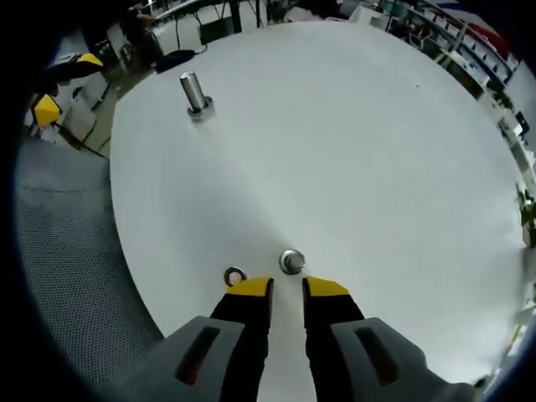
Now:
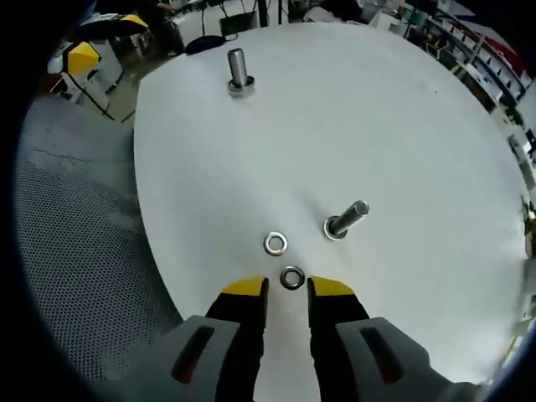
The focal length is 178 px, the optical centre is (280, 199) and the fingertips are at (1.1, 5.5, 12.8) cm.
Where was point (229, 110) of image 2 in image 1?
[191, 135]
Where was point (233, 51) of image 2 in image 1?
[185, 78]
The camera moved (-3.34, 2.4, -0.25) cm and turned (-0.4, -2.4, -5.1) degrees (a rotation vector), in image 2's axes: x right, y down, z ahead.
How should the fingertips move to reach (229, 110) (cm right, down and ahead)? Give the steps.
Match in image 1: (191, 135)
Lens distortion: too large to triangulate
Depth by eye ≈ 19.5 cm
Right of the camera ≈ -6.3 cm
Down from the camera ≈ -11.0 cm
From the fingertips = (right, down, depth) − fingertips = (-6.3, -11.0, 19.5) − (1.1, 5.5, 12.8) = (-7.4, -16.5, 6.7) cm
Between the fingers? no
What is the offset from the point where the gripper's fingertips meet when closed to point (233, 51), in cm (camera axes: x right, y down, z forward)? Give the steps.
Match in image 1: (185, 78)
Lens distortion: too large to triangulate
Depth by eye ≈ 14.5 cm
Right of the camera ≈ -5.4 cm
Down from the camera ≈ -17.0 cm
From the fingertips = (right, down, depth) − fingertips = (-5.4, -17.0, 14.5) − (1.1, 5.5, 12.8) = (-6.5, -22.5, 1.7) cm
Between the fingers? no
